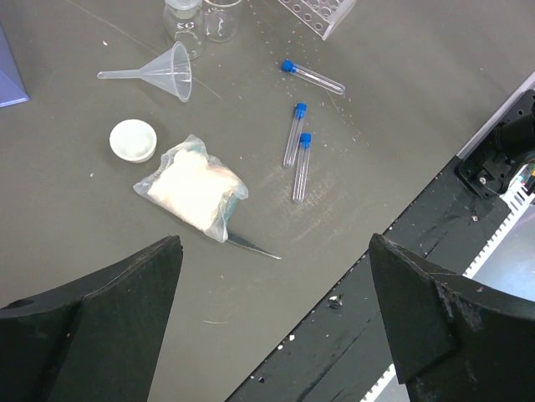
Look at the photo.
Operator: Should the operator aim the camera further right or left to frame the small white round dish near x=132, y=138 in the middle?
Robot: Left
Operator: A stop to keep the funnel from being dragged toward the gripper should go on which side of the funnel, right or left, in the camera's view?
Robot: Right
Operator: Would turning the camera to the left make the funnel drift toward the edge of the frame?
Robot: No
